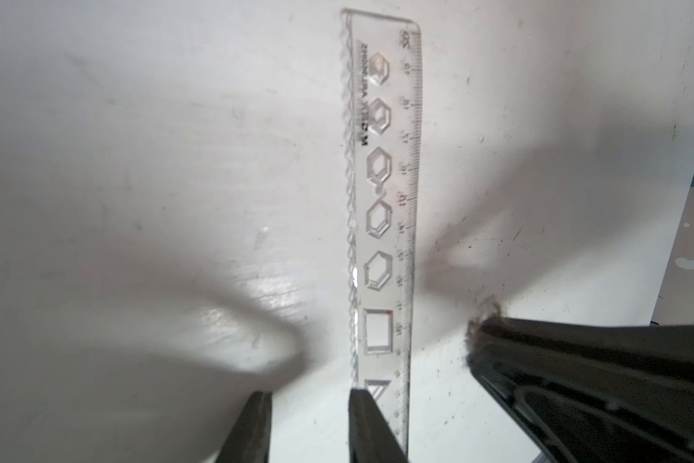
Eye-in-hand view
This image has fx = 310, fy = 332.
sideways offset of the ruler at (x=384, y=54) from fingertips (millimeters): right 20
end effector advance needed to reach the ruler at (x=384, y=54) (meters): 0.04
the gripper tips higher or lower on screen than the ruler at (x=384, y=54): lower
